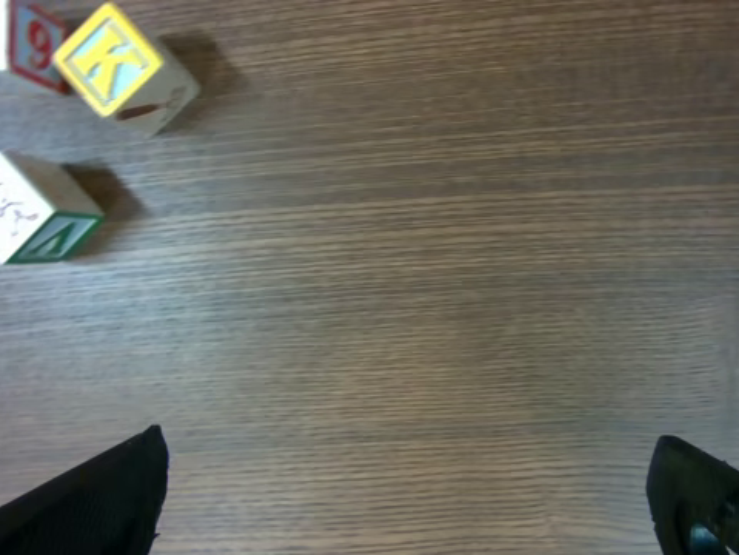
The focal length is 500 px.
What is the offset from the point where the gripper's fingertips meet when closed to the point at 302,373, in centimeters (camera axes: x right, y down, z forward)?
(-3.5, 0.6, 11.8)

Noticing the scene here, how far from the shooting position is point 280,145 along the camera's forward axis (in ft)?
0.69

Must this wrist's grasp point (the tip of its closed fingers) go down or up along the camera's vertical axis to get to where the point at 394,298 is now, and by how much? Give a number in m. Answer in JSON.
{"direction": "up", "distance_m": 0.026}

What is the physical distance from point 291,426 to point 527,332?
10.6cm

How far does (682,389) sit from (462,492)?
0.10 metres

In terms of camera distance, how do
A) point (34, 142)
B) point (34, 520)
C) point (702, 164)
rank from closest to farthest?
point (34, 520), point (702, 164), point (34, 142)

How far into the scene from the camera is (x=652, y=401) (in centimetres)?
19.6

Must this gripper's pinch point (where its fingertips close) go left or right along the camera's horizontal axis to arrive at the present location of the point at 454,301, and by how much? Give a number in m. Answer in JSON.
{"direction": "right", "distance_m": 0.028}

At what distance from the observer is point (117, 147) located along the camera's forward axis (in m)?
0.22

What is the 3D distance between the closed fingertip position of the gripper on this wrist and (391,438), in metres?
0.12

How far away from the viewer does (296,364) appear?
0.21m

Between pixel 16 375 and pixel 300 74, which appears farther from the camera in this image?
pixel 16 375

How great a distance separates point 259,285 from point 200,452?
76 millimetres

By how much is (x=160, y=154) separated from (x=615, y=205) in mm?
188

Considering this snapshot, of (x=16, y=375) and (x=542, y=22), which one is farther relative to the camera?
(x=16, y=375)

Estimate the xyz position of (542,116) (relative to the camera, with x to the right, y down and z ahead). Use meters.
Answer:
(0.070, -0.065, 0.196)

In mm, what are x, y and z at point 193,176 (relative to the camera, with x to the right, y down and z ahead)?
(-73, -42, 214)

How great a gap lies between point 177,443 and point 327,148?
0.461ft

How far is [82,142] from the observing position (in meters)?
0.22

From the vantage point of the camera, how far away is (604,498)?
200 millimetres

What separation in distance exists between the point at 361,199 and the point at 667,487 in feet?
0.49

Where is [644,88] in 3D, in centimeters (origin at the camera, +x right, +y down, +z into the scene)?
(11.0, -7.6, 19.0)

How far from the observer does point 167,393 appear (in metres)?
0.22

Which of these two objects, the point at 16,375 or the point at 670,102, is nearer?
the point at 670,102

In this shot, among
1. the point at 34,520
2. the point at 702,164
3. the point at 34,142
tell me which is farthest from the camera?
the point at 34,142

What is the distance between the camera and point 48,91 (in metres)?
0.21

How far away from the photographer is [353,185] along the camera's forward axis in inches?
8.11
